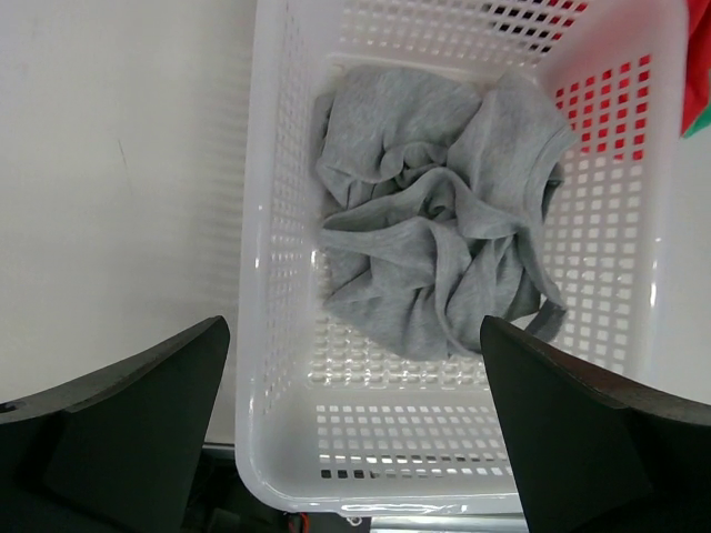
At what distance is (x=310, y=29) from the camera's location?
0.971 ft

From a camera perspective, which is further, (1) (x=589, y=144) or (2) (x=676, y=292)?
(2) (x=676, y=292)

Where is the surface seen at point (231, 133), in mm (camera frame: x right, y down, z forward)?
(-98, -107, 334)

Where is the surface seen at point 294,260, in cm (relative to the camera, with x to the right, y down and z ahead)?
(-4.6, -1.0, 32.0)

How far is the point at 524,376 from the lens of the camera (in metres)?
0.111

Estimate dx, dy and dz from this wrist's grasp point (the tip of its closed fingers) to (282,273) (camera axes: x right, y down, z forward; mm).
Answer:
(-48, -17, 138)

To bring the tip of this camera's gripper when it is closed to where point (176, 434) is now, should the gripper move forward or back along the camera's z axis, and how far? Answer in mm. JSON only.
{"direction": "back", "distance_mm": 42}

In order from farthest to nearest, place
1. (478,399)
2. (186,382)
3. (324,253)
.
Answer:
(478,399), (324,253), (186,382)

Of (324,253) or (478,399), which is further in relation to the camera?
(478,399)

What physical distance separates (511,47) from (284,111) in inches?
7.42

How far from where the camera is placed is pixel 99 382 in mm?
87

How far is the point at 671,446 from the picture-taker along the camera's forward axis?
0.060 meters

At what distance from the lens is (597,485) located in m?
0.078

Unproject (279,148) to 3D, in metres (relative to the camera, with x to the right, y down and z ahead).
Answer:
(-0.047, -0.074, 0.258)

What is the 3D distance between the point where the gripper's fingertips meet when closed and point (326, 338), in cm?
20.8

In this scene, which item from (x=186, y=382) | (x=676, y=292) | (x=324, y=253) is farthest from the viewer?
(x=676, y=292)

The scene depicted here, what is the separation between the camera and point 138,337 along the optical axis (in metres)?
0.335

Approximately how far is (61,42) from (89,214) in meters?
0.127

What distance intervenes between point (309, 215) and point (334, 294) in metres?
0.064

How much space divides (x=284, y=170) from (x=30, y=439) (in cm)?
23.4

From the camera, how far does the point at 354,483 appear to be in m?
0.272

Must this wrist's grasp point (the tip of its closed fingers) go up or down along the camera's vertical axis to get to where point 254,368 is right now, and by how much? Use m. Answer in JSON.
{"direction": "down", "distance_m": 0.038}

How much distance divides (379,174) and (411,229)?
0.049 metres

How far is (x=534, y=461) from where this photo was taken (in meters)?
0.106

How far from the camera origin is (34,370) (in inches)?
12.95

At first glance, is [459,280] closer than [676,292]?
Yes

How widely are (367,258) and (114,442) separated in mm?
252
